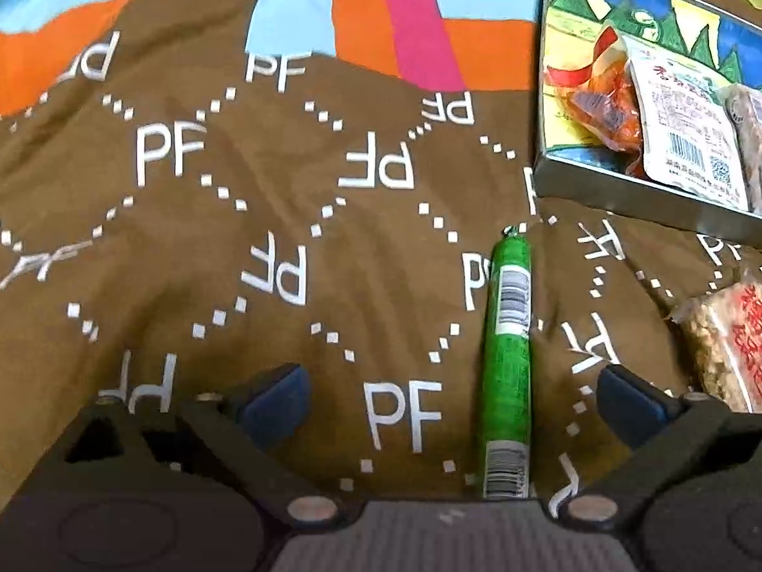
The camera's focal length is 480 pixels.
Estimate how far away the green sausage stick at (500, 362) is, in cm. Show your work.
True size ≈ 1.9 cm
Endpoints: (481, 362), (530, 364)
Apparent size = √((530 - 481)² + (364 - 362)²) = 49 px
Distance = focal length × true size / apparent size = 480 × 1.9 / 49 = 18.6 cm
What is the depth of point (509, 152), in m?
0.255
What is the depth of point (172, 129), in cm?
16.8
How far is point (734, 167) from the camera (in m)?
0.286
